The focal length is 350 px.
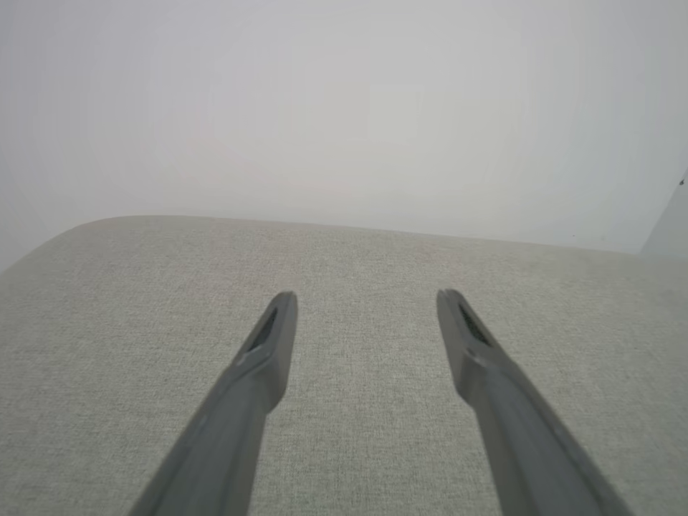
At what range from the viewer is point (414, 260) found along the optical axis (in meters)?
0.399

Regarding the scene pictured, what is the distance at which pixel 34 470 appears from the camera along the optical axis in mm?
198

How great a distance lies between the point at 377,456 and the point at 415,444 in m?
0.025

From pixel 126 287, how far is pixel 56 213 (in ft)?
1.460

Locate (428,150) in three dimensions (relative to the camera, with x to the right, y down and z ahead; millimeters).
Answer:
(151, -193, 613)

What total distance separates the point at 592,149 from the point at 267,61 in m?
0.603

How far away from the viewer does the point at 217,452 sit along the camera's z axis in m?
0.063

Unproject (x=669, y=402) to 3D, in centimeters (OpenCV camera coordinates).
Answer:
(24.7, 11.1, 24.5)

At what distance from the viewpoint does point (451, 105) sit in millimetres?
576

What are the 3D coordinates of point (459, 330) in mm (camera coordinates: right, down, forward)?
(27, 17, 80)

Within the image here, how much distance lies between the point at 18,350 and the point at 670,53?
0.955 meters

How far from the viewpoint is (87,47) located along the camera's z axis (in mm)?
513

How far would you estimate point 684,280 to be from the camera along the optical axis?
0.415 meters

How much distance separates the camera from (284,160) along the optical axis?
0.611 meters

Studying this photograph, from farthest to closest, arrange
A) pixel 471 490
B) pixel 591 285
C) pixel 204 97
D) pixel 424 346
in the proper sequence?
pixel 204 97 > pixel 591 285 > pixel 424 346 > pixel 471 490

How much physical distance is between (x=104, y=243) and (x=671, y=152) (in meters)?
0.968

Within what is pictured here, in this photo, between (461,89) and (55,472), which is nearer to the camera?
(55,472)

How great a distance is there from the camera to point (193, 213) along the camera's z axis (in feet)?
2.130

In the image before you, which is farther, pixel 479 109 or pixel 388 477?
pixel 479 109

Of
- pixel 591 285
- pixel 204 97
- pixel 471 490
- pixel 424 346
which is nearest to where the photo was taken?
pixel 471 490

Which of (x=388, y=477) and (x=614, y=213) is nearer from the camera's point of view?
(x=388, y=477)

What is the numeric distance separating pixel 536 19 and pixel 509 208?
325 mm

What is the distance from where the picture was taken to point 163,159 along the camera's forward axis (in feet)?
1.975
